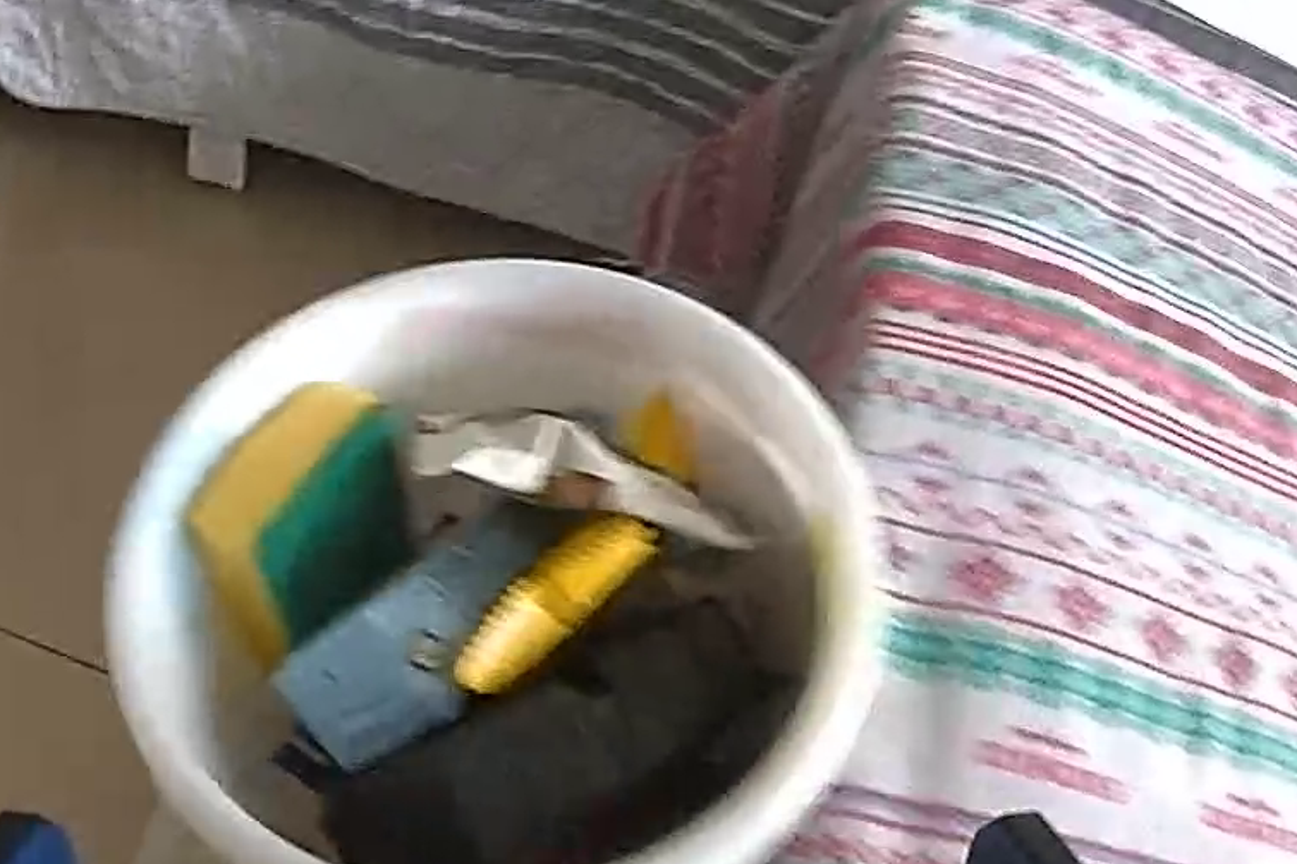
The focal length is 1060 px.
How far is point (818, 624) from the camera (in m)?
0.241
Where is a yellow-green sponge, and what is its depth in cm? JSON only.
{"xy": [299, 521], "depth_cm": 26.9}
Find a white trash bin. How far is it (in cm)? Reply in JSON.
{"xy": [461, 334], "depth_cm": 30.0}
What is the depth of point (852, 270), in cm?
32.5
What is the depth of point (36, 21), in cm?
60.0
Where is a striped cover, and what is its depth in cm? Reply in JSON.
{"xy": [1263, 536], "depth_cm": 26.8}
